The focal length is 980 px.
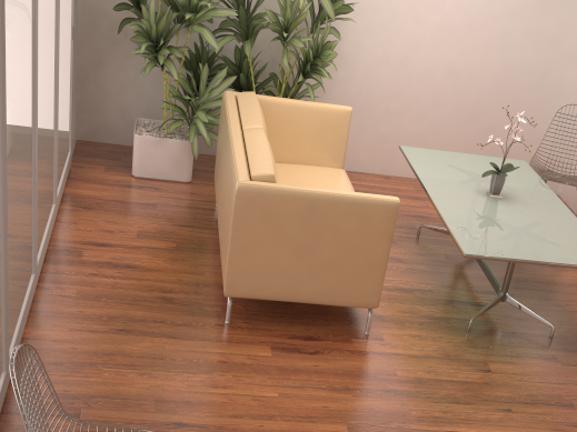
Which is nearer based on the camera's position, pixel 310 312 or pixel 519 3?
pixel 310 312

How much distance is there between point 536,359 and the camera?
5460mm

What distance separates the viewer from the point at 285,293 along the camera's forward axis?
531cm

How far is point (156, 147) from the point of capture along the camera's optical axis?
7198 mm

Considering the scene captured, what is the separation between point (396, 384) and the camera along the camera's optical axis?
4.97 metres

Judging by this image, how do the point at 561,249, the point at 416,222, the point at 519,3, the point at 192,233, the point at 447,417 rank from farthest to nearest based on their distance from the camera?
the point at 519,3 > the point at 416,222 > the point at 192,233 > the point at 561,249 > the point at 447,417

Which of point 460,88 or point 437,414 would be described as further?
point 460,88

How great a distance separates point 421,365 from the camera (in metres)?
5.20

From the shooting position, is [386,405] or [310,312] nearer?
[386,405]

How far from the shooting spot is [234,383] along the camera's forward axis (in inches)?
188

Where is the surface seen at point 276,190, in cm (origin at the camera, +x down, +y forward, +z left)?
(-12, 510, 6)

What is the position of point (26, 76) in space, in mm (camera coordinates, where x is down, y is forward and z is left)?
(-610, 4669, 1170)

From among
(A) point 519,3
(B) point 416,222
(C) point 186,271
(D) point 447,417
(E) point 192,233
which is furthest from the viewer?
(A) point 519,3

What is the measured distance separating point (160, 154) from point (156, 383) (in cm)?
284

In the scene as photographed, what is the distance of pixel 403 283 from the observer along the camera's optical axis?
619 centimetres

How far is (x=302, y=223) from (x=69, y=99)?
248 centimetres

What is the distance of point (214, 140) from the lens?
26.1ft

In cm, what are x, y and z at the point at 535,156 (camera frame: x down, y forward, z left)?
(-50, 824, -205)

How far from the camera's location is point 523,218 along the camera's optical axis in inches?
234

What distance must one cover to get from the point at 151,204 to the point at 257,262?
70.4 inches

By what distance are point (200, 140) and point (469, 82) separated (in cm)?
216

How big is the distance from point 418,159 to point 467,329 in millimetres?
1498

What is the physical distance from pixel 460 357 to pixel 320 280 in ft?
2.93
